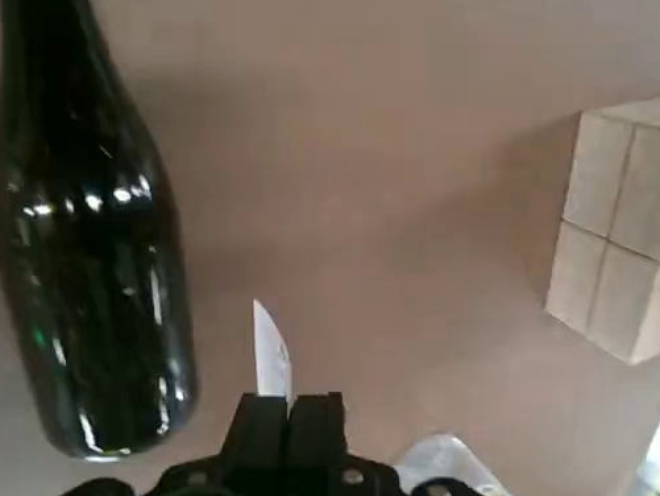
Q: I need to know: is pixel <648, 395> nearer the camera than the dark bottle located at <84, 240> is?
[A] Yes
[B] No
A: B
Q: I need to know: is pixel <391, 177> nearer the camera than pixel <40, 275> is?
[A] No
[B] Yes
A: A
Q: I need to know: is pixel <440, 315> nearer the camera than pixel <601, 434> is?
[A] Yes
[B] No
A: A
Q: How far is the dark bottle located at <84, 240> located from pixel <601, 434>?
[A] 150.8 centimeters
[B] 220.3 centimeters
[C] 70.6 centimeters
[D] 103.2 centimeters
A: C
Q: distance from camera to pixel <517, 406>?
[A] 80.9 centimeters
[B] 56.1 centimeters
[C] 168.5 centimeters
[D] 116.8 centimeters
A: B
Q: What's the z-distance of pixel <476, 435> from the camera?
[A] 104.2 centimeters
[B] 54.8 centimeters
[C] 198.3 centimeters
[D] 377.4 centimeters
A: B
